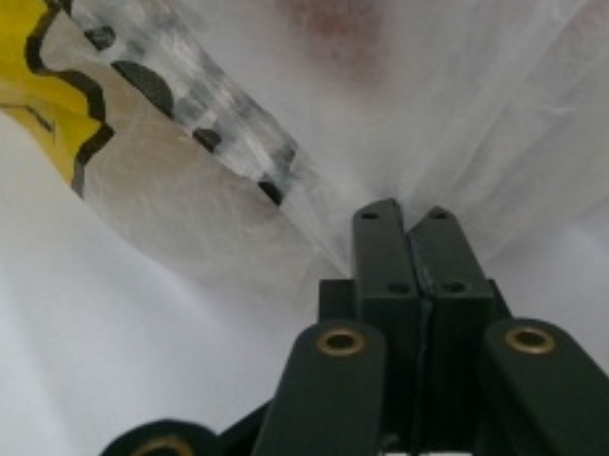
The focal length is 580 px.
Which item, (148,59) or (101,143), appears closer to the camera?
(148,59)

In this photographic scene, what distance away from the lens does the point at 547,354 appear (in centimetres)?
6.5

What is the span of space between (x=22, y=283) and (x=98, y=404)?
0.153 feet

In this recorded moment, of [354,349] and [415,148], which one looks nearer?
[354,349]

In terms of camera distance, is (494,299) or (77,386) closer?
(494,299)

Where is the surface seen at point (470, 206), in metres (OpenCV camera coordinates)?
(0.036, -0.005, 0.122)

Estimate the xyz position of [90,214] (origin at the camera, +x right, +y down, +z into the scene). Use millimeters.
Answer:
(-66, -4, 185)

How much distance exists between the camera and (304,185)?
11.3cm

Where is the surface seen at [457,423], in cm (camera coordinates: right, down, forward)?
(2.1, 2.6, 7.6)

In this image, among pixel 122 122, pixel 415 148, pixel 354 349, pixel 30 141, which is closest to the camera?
pixel 354 349

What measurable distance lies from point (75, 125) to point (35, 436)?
0.256 ft

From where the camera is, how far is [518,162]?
0.397ft

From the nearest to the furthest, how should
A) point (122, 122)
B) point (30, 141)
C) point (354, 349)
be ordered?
point (354, 349)
point (122, 122)
point (30, 141)

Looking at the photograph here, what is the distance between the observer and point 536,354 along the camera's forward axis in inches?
2.56

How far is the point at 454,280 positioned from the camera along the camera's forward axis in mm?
77

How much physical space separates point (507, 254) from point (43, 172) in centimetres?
15.1

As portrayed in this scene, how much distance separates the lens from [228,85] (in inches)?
4.50

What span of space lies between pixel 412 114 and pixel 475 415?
0.057 m

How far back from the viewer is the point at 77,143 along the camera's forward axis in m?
0.150

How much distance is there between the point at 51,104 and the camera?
0.496 ft

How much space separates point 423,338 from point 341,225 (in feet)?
0.127

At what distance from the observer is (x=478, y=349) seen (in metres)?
0.074

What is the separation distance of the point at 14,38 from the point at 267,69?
0.276ft
